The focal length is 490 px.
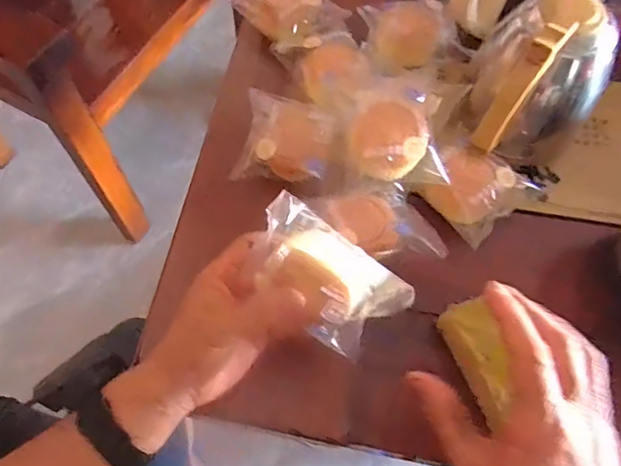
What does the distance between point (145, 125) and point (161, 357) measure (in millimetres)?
1268

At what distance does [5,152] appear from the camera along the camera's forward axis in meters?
1.28

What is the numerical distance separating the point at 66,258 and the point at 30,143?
38.1cm

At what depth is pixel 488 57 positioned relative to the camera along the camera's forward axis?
0.50 meters

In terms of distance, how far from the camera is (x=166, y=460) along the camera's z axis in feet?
1.90

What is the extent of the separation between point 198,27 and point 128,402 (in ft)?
4.35

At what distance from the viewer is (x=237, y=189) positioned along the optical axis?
51.3 centimetres

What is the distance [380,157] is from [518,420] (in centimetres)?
24.4

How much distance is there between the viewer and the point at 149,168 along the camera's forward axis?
1535mm

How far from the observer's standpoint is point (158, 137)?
1514mm

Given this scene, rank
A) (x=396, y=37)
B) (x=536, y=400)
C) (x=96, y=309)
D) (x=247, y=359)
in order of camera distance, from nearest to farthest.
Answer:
(x=536, y=400), (x=247, y=359), (x=396, y=37), (x=96, y=309)

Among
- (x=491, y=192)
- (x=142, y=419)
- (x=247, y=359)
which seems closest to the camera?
(x=142, y=419)

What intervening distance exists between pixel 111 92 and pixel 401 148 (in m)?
0.67

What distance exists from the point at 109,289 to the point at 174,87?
2.170 feet

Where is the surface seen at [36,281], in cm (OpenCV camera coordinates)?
(-66.5, 11.7, 113.0)

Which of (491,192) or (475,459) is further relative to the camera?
(491,192)

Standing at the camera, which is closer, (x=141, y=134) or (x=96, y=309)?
(x=96, y=309)

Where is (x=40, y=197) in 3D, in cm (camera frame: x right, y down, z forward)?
(-76.6, -10.0, 132.9)

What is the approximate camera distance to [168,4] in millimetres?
1053

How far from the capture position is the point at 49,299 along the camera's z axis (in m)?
1.14

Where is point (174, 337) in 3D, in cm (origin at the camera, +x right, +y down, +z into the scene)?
(-10.5, 8.0, 36.3)

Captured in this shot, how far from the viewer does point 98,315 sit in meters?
1.20
